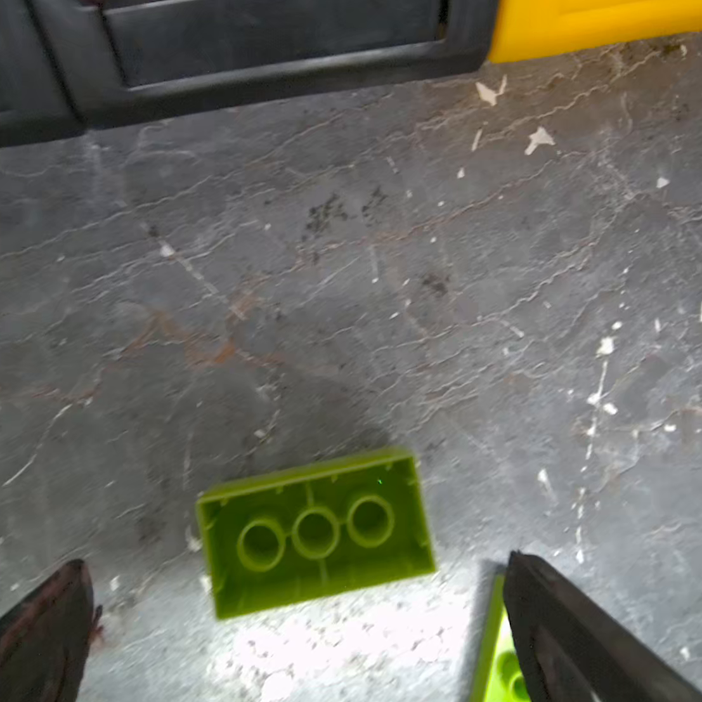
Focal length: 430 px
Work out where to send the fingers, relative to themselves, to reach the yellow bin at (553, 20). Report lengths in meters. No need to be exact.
0.07m to the right, 0.11m up and 0.08m forward to reach the yellow bin at (553, 20).
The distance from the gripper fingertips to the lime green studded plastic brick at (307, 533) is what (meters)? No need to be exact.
My estimate: 0.03m.
